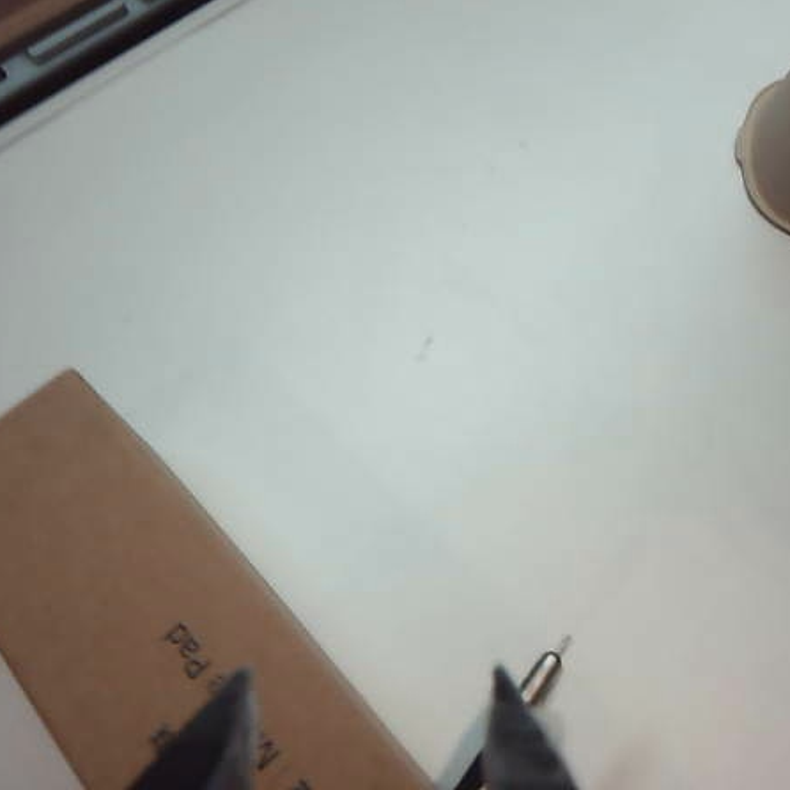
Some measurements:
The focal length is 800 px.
To grasp the plug at column 544, row 670, the jaws have to slide right.
The camera's distance to the plug at column 544, row 670 comes out to 288 mm.
